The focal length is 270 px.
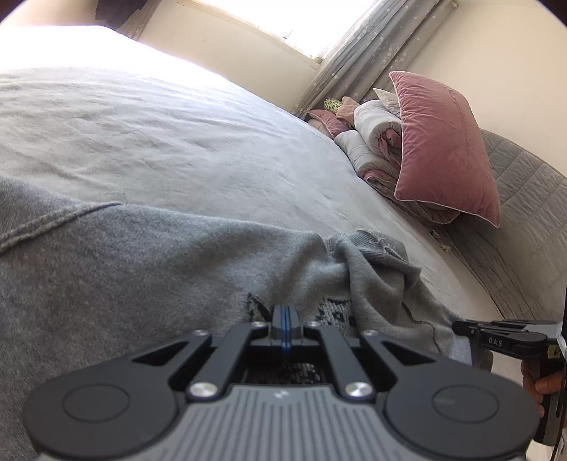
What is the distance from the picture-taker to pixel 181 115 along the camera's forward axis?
1.106ft

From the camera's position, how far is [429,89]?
751 mm

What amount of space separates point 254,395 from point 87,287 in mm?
75

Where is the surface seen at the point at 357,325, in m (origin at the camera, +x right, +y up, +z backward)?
(0.055, -0.054, -0.180)

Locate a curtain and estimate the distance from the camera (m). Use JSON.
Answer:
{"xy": [369, 43], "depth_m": 1.645}

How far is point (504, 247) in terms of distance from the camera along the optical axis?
723 millimetres

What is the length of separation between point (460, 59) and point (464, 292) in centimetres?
199.1

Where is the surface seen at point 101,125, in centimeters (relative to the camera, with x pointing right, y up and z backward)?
(-18.1, 12.6, -19.9)

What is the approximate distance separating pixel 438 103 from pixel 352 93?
5.001ft

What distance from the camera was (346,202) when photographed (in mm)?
472

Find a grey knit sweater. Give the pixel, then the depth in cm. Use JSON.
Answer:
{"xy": [149, 270], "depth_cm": 10.5}

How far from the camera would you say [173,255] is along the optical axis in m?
0.119

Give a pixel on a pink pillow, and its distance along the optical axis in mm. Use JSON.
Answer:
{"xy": [439, 142], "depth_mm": 676}

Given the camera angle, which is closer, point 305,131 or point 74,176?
point 74,176

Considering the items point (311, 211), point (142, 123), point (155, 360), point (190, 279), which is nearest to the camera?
point (155, 360)

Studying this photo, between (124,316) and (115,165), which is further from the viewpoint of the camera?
(115,165)

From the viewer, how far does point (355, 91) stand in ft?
6.448

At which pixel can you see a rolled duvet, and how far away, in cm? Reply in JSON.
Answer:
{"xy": [372, 142], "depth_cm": 86.3}

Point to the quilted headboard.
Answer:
(525, 199)

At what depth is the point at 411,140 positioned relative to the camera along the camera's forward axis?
2.389ft

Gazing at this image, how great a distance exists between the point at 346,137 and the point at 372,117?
0.889ft

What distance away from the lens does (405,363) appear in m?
0.076
